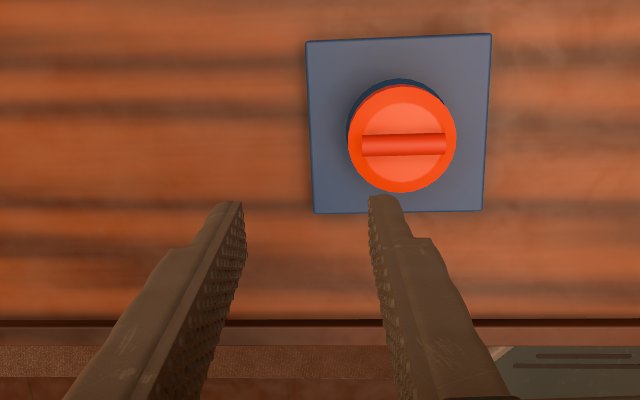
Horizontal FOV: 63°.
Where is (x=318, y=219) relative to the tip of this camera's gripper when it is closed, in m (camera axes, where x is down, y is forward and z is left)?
(0.003, 0.156, -0.004)

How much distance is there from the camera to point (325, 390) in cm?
134.3

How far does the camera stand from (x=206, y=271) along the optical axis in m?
0.146

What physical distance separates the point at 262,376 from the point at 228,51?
1.143 m

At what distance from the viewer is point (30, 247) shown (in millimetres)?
386

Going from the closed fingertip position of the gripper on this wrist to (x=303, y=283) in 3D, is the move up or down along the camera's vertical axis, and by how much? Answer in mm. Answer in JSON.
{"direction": "down", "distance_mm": 50}

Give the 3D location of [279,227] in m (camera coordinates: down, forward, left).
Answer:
(0.019, 0.368, 0.029)

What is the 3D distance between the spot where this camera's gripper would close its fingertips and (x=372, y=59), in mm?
144

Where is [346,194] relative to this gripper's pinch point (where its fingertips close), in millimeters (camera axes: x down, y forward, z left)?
(-14, 130, -22)

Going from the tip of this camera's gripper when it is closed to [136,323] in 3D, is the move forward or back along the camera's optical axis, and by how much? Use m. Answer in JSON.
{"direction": "back", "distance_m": 0.088}

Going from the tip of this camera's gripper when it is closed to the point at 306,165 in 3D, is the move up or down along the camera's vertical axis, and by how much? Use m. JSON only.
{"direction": "up", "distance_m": 0.034}

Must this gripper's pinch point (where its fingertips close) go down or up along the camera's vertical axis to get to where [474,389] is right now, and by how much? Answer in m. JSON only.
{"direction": "down", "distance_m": 0.023}

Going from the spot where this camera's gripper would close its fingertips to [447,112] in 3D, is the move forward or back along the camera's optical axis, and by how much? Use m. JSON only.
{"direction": "forward", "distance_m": 0.075}

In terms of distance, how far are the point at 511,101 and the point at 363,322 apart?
183 mm

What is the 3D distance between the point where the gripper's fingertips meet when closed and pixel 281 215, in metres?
0.159

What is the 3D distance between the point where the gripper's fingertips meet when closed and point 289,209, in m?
0.156

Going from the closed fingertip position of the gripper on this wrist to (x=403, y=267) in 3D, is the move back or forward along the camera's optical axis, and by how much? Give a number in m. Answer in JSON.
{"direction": "back", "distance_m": 0.068}

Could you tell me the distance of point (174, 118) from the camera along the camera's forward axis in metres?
0.348

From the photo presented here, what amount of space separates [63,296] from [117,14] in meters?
0.213

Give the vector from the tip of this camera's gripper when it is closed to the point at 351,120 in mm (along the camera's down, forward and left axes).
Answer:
(-56, 89, -23)
